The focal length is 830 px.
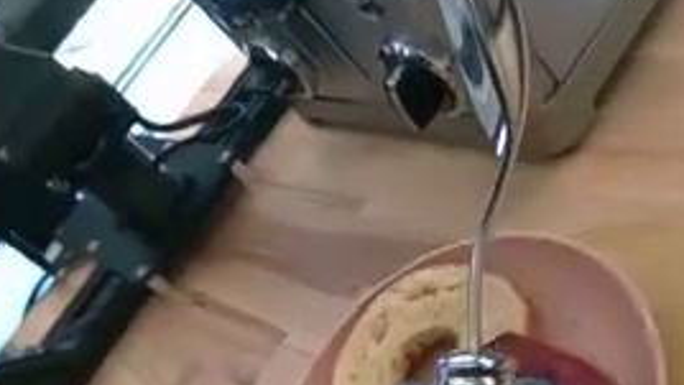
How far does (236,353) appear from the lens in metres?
0.536

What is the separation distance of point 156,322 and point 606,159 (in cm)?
36.1

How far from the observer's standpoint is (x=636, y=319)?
1.042 ft

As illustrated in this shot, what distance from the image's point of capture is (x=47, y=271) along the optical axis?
2.620ft

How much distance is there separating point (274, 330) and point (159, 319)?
0.140m

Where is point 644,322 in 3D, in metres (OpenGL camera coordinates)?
(0.117, -0.050, -0.311)

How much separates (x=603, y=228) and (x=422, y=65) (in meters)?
0.126

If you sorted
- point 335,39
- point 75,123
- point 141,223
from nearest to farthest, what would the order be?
point 335,39 → point 75,123 → point 141,223

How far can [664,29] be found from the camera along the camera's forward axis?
459 mm

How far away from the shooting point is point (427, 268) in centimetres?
41.3

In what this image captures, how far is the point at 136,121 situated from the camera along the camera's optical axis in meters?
0.638

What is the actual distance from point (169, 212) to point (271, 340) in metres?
0.186

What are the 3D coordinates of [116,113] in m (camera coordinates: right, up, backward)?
(-0.163, 0.056, -0.618)

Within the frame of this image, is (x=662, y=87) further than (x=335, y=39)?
No

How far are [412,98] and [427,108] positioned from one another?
0.51 inches

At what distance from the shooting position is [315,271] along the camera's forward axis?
53.4 cm

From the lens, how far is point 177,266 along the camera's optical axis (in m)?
0.658

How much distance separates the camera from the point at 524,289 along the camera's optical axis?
37.8 cm

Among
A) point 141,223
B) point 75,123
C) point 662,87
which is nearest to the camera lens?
point 662,87

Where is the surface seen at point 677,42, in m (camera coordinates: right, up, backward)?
(0.181, 0.081, -0.445)

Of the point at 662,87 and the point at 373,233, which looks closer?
the point at 662,87

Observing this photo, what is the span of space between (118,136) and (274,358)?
22.5 centimetres
